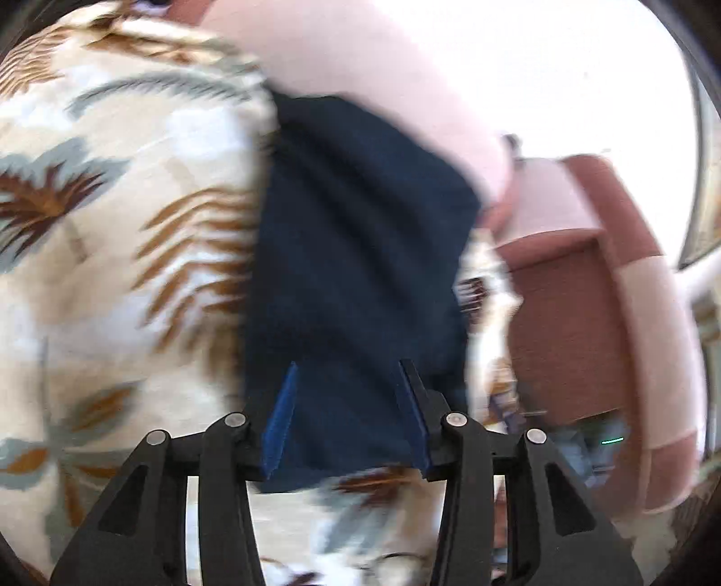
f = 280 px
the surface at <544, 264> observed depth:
58.9cm
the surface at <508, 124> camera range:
50.7cm
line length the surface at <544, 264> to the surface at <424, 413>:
70.9cm
